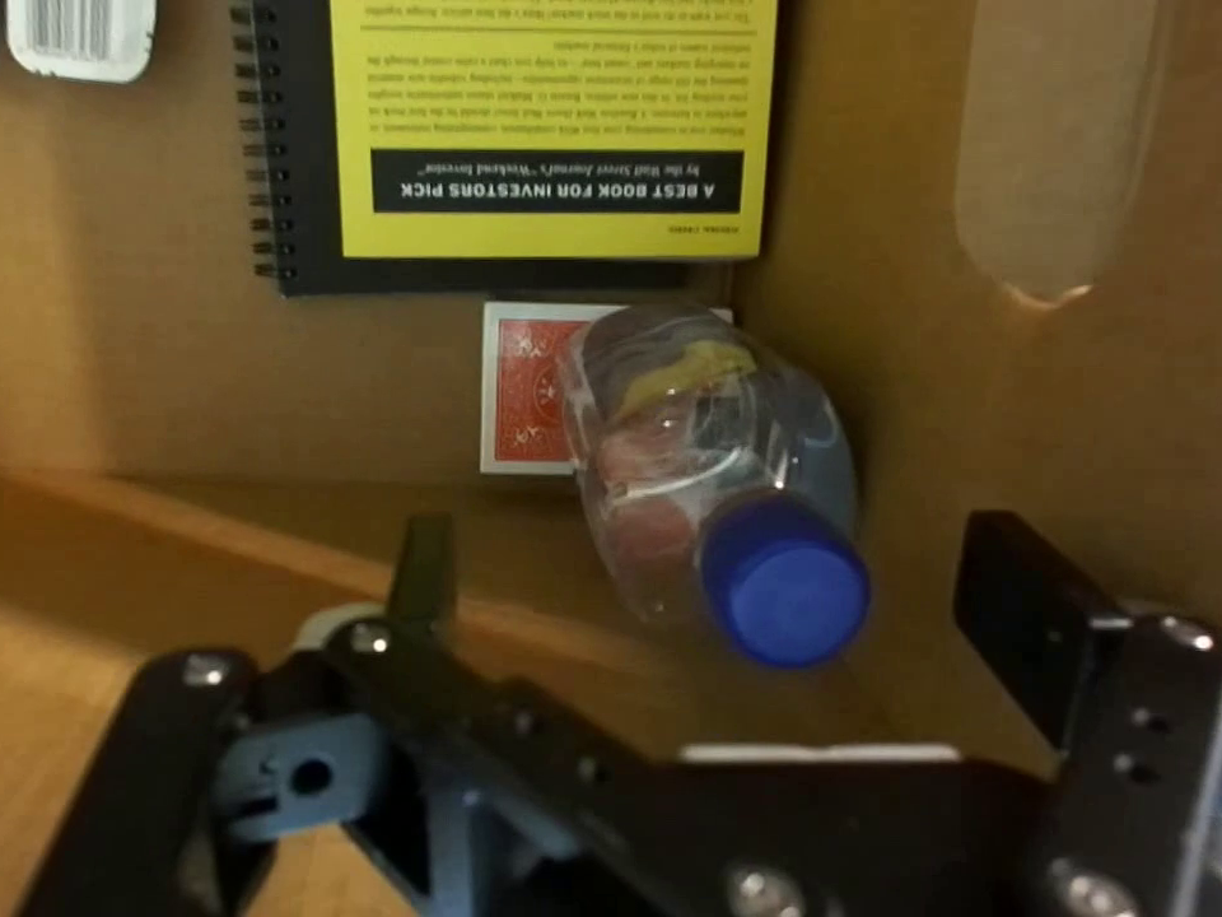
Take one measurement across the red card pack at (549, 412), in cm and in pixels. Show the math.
Physical span ≈ 6.5 cm
Edge pixels: (548, 474), (553, 303)
Apparent span = √((553 − 548)² + (474 − 303)²) = 171 px
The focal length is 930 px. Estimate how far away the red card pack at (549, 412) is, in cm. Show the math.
Distance from the camera = focal length × physical span / apparent span = 930 × 6.5 / 171 = 35.4 cm
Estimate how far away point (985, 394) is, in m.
0.178
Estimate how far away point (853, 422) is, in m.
0.237
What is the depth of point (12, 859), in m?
0.160
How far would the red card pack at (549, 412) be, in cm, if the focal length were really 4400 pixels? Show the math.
Distance from the camera = focal length × physical span / apparent span = 4400 × 6.5 / 171 = 167.3 cm
